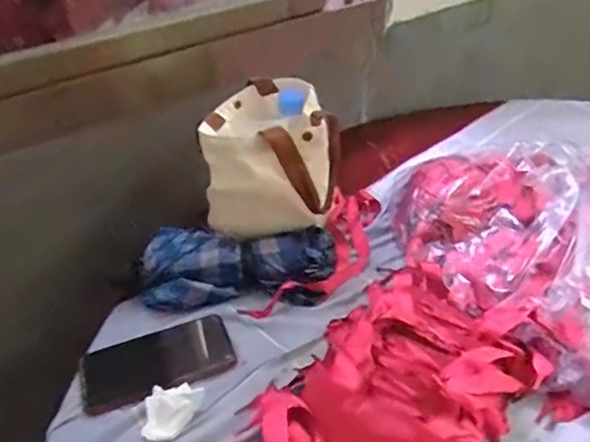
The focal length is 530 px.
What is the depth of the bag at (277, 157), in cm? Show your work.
Edge pixels: (268, 78), (268, 235)
True size across the line of sight ≈ 20.4 cm
Apparent size = 235 - 78 = 157 px
Distance = focal length · true size / apparent size = 530 · 20.4 / 157 = 68.9 cm
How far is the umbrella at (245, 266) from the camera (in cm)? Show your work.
Edge pixels: (138, 268), (334, 268)
True size across the line of sight ≈ 24.6 cm
Apparent size = 334 - 138 = 196 px
Distance = focal length · true size / apparent size = 530 · 24.6 / 196 = 66.5 cm
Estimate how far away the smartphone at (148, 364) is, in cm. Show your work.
Edge pixels: (81, 388), (230, 339)
True size across the line of sight ≈ 17.7 cm
Apparent size = √((230 - 81)² + (388 - 339)²) = 157 px
Distance = focal length · true size / apparent size = 530 · 17.7 / 157 = 59.8 cm
